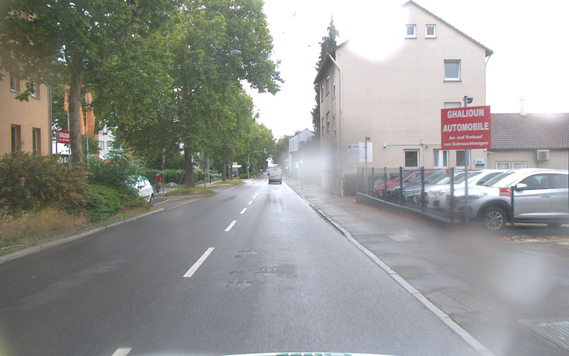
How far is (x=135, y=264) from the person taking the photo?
8.32m

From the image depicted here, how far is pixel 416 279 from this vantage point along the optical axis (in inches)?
287

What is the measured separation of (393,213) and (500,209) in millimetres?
5018

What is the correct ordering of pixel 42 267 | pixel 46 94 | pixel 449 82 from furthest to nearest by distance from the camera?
1. pixel 449 82
2. pixel 46 94
3. pixel 42 267

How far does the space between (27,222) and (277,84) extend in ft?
107

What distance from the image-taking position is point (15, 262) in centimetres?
853

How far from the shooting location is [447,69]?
118 feet

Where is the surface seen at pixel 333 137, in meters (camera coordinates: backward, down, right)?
(-35.81, -2.67, 3.32)

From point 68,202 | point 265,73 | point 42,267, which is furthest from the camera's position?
point 265,73

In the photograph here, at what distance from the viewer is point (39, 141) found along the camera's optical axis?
77.9ft

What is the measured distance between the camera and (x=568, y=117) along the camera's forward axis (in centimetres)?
3945

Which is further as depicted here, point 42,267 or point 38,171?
point 38,171

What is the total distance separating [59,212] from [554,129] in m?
37.2

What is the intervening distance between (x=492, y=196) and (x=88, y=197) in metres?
11.0

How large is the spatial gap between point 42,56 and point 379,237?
1067 centimetres

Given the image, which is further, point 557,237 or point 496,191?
point 496,191

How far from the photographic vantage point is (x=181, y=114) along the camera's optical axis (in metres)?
32.5

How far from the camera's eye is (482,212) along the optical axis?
1268 centimetres

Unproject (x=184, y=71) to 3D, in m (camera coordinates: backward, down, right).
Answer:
(-33.94, -6.97, -7.42)

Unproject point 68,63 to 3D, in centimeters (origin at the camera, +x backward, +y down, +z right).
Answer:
(-1514, -336, -697)

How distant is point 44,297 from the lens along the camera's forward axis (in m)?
6.13

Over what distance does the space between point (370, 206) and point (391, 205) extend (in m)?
3.28

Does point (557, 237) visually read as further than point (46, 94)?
No
